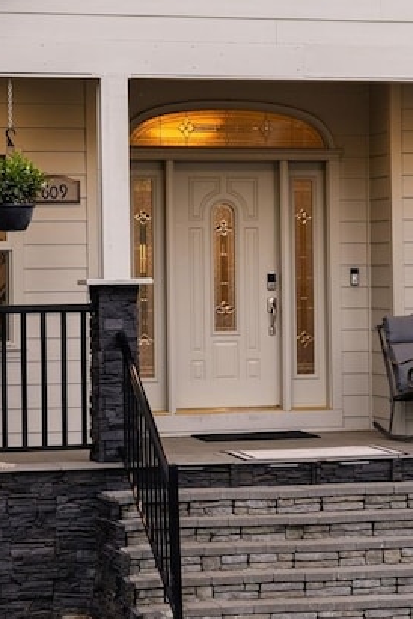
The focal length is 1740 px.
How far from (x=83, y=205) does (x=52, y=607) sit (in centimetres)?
320

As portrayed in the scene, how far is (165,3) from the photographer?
11.2 meters

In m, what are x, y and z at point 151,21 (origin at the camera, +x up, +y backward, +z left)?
(1.85, -11.18, 0.35)

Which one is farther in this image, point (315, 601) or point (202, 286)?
point (202, 286)

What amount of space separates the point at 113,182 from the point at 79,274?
1833 mm

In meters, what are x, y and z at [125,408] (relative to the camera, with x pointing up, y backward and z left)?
(-0.62, -10.96, 0.50)

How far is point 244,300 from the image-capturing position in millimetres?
13696

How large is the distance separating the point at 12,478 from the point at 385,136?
4291 millimetres

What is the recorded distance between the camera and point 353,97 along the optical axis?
45.4 ft

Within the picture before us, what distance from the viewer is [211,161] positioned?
1360 centimetres

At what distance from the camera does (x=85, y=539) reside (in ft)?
35.8

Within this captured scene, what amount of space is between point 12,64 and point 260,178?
10.8 feet

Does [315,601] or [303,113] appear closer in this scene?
[315,601]

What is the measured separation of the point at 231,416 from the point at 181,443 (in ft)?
3.10

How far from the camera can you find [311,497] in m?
10.9

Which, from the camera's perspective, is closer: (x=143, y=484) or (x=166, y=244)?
(x=143, y=484)

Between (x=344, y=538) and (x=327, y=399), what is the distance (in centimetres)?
312

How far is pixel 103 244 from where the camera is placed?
1103 centimetres

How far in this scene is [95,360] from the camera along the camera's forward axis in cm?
1110

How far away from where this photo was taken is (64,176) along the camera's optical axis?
41.5 ft

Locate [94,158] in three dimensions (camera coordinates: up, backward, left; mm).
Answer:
(1101, -12743, 819)
